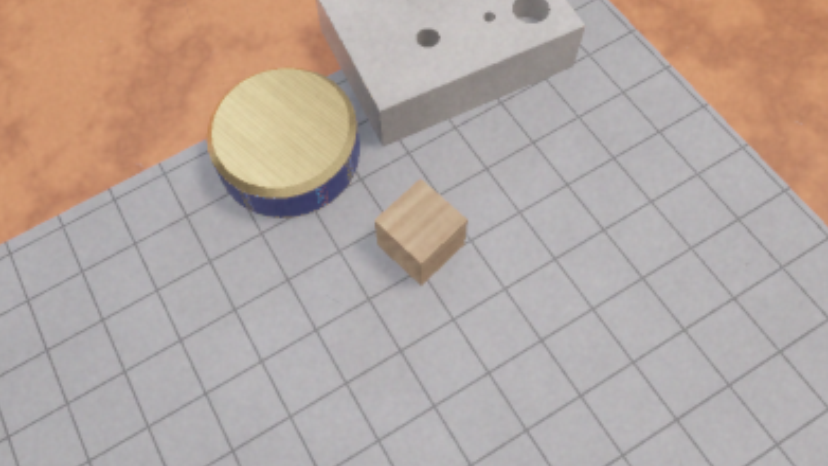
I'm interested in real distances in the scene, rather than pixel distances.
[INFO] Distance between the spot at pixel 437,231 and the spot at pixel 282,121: 4.2 inches
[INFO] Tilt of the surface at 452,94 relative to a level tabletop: 89°
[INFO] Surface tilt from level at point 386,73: 0°
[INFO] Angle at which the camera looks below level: 67°
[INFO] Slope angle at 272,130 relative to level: 0°
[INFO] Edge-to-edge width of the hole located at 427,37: 0.5 inches
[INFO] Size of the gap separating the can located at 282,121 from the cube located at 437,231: 1.4 inches
